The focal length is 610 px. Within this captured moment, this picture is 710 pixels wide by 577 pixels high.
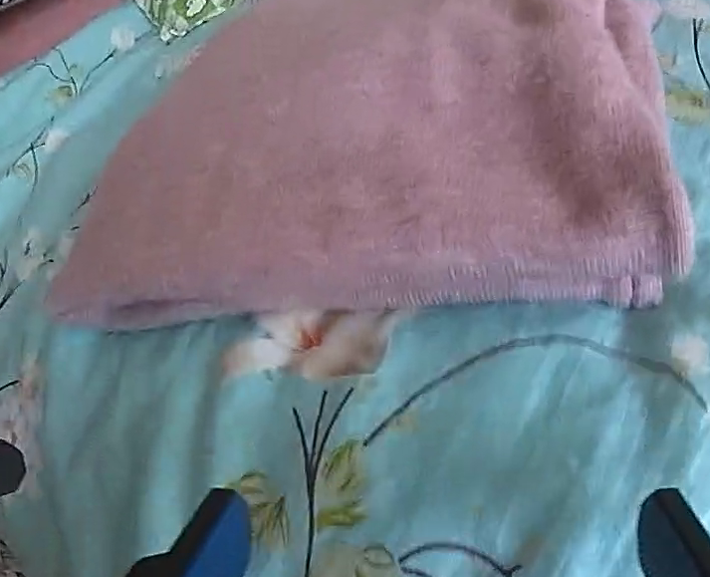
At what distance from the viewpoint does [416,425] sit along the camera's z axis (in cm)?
16.0

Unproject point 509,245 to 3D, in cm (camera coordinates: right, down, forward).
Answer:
(3.9, -1.1, 15.4)

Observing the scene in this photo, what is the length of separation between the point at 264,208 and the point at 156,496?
98 millimetres

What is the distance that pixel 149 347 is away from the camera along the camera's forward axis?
227 millimetres

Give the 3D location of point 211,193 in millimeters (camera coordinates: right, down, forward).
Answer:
(-50, -33, 207)

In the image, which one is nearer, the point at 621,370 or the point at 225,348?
the point at 621,370

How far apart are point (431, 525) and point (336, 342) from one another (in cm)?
6.9

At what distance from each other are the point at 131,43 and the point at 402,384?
1.992 feet

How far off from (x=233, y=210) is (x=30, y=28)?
59.3 cm

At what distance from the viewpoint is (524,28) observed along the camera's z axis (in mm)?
181

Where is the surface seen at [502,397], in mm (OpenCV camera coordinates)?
(38, 28, 156)

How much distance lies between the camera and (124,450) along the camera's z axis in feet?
0.663

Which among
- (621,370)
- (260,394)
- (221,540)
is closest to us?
(221,540)

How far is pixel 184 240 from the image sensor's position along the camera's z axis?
20.1 centimetres

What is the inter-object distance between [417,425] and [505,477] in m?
0.029

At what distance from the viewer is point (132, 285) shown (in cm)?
20.5

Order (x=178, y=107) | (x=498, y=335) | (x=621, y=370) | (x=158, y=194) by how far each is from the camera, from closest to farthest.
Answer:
(x=621, y=370)
(x=498, y=335)
(x=158, y=194)
(x=178, y=107)

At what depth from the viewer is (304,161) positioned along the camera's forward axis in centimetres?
19.5

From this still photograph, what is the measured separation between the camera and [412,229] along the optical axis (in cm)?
16.7

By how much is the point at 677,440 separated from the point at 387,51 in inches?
6.10

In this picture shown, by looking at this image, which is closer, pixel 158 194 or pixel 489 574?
pixel 489 574

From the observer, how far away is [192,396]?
0.660 ft

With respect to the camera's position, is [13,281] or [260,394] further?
[13,281]
